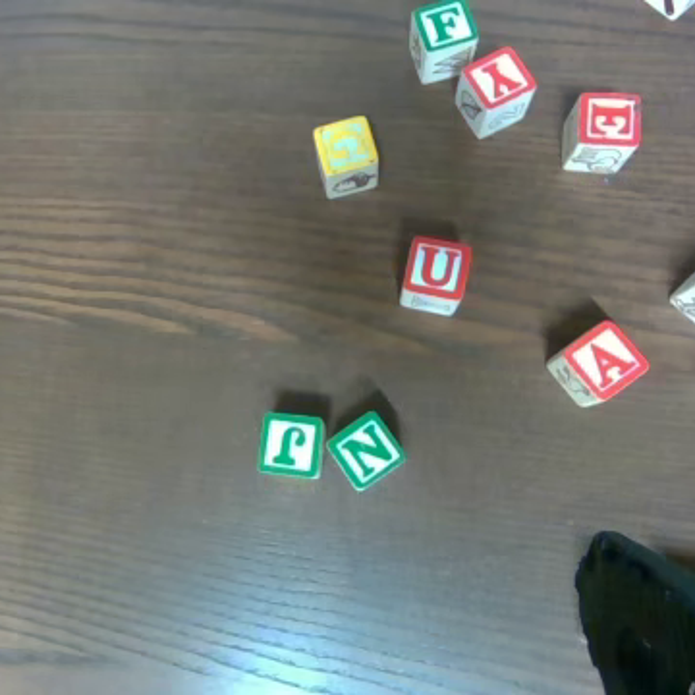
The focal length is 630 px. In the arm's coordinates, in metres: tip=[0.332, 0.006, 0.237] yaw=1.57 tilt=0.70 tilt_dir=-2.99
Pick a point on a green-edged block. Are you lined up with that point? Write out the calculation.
Green-edged block: at (365, 450)
Going straight down, the gripper lands at: (323, 519)
Gap right in the picture ~ 0.022 m
Gap up in the picture ~ 0.034 m
Picture right, in the arm's axes = (cos(yaw), sin(yaw)) = (cos(1.57), sin(1.57)) = (0.001, 1.000)
Picture up, in the arm's axes = (-sin(yaw), cos(yaw)) = (-1.000, 0.001)
Move = gap right * picture right + gap up * picture up = 0.022 * (0.001, 1.000) + 0.034 * (-1.000, 0.001) = (-0.034, 0.022) m
Target = tip + move = (0.332, 0.006) + (-0.034, 0.022) = (0.298, 0.028) m
Length of the move = sqrt((-0.034)**2 + 0.022**2) = 0.040 m
Lined up (within 0.02 m)? 0.040 >= 0.02, so no
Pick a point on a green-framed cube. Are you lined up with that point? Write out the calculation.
Green-framed cube: at (460, 31)
Going straight down, the gripper lands at: (323, 519)
Gap right in the picture ~ 0.081 m
Gap up in the picture ~ 0.263 m
Picture right, in the arm's axes = (cos(yaw), sin(yaw)) = (cos(1.57), sin(1.57)) = (0.001, 1.000)
Picture up, in the arm's axes = (-sin(yaw), cos(yaw)) = (-1.000, 0.001)
Move = gap right * picture right + gap up * picture up = 0.081 * (0.001, 1.000) + 0.263 * (-1.000, 0.001) = (-0.263, 0.081) m
Target = tip + move = (0.332, 0.006) + (-0.263, 0.081) = (0.069, 0.087) m
Length of the move = sqrt((-0.263)**2 + 0.081**2) = 0.275 m
Lined up (within 0.02 m)? 0.275 >= 0.02, so no
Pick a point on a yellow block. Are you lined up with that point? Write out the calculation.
Yellow block: at (344, 138)
Going straight down, the gripper lands at: (323, 519)
Gap right in the picture ~ 0.016 m
Gap up in the picture ~ 0.203 m
Picture right, in the arm's axes = (cos(yaw), sin(yaw)) = (cos(1.57), sin(1.57)) = (0.001, 1.000)
Picture up, in the arm's axes = (-sin(yaw), cos(yaw)) = (-1.000, 0.001)
Move = gap right * picture right + gap up * picture up = 0.016 * (0.001, 1.000) + 0.203 * (-1.000, 0.001) = (-0.203, 0.016) m
Target = tip + move = (0.332, 0.006) + (-0.203, 0.016) = (0.129, 0.022) m
Length of the move = sqrt((-0.203)**2 + 0.016**2) = 0.204 m
Lined up (within 0.02 m)? 0.204 >= 0.02, so no
